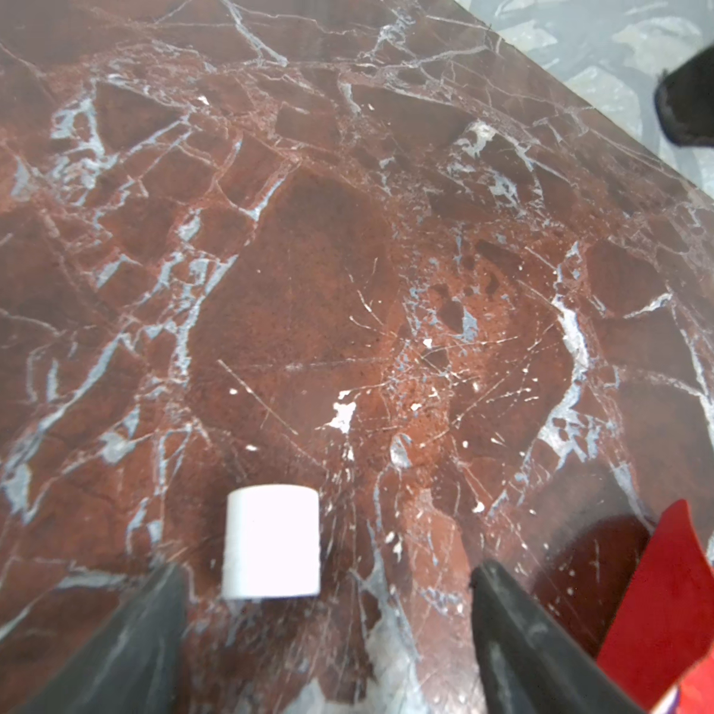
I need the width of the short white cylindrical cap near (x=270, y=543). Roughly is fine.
2 centimeters
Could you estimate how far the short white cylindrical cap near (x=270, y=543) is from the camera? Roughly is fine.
9 centimeters
